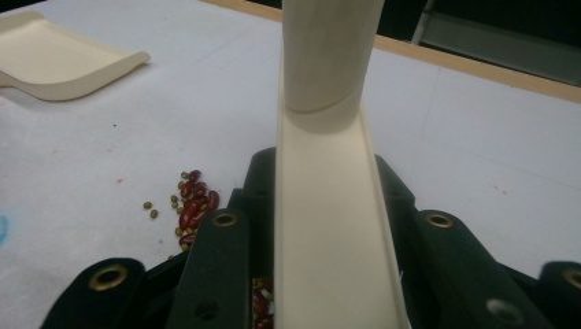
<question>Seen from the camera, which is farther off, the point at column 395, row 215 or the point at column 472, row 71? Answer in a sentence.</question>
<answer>In this photo, of the point at column 395, row 215 and the point at column 472, row 71, the more distant one is the point at column 472, row 71.</answer>
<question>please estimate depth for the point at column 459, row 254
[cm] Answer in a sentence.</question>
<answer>Along the camera's viewing axis, the point at column 459, row 254 is 6.0 cm out.</answer>
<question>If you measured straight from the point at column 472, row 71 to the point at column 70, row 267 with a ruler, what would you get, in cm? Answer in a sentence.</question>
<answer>The distance of the point at column 472, row 71 from the point at column 70, row 267 is about 46.0 cm.</answer>
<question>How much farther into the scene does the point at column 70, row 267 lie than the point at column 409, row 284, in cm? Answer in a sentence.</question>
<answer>The range offset of the point at column 70, row 267 beyond the point at column 409, row 284 is 8.6 cm.</answer>
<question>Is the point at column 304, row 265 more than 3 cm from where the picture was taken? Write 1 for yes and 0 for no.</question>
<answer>1</answer>
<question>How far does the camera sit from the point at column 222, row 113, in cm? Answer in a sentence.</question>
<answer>The distance from the camera to the point at column 222, row 113 is 26.2 cm.</answer>
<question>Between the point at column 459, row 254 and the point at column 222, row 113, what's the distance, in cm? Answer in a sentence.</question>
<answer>The distance separating the point at column 459, row 254 and the point at column 222, row 113 is roughly 23.1 cm.</answer>
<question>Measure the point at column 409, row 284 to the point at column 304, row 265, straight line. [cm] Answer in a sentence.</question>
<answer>From the point at column 409, row 284 to the point at column 304, row 265 it is 2.6 cm.</answer>
